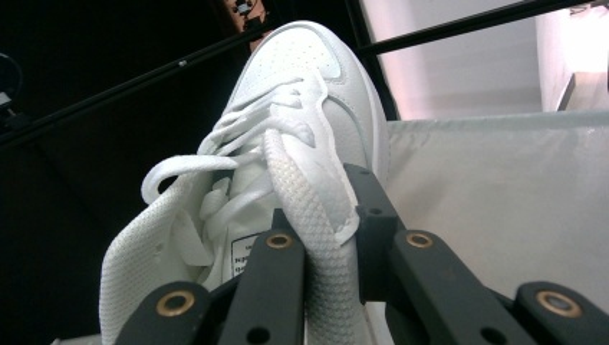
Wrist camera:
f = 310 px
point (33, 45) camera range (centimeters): 95.5
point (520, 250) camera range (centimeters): 20.6
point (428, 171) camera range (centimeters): 32.1
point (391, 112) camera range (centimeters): 184.5
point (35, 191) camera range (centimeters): 99.2
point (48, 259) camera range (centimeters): 103.5
